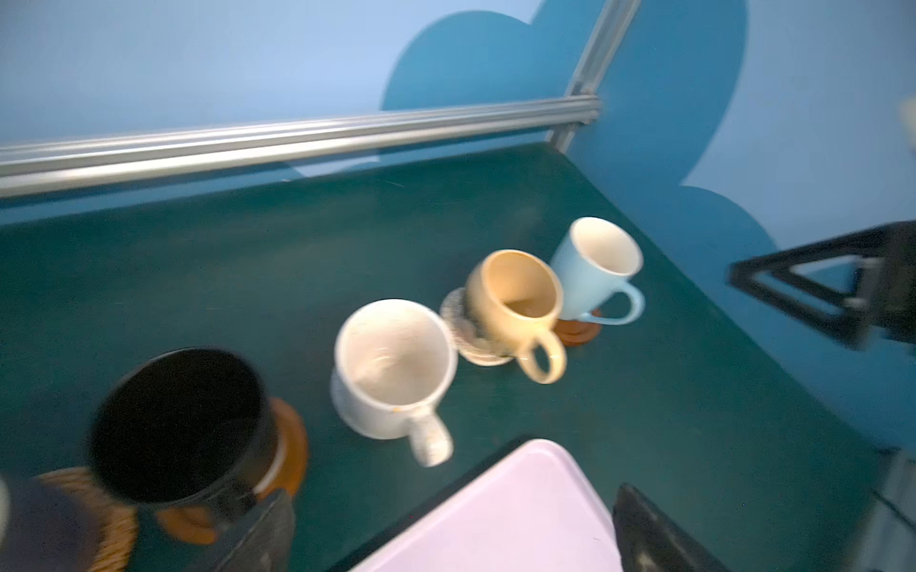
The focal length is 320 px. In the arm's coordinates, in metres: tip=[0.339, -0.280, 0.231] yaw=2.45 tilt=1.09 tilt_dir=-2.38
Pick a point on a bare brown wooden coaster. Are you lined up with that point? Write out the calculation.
Bare brown wooden coaster: pixel (577, 332)
Spot straight below the gripper: (391, 539)
Error right in the picture ≈ 0.218 m
Error up in the picture ≈ 0.206 m
Picture right, in the arm's axes = (cos(yaw), sin(yaw)) = (cos(2.45), sin(2.45)) = (-0.770, 0.638)
Picture up, in the arm's axes = (-sin(yaw), cos(yaw)) = (-0.638, -0.770)
Move = error right × picture right + error up × picture up = 0.218 × (-0.770, 0.638) + 0.206 × (-0.638, -0.770) = (-0.299, -0.020) m
Goal = tip + move = (0.339, -0.280) + (-0.299, -0.020) = (0.040, -0.300) m
Distance to move = √((-0.299)² + (-0.020)²) = 0.300 m
Lined up (within 0.02 m)? 0.300 ≥ 0.02, so no
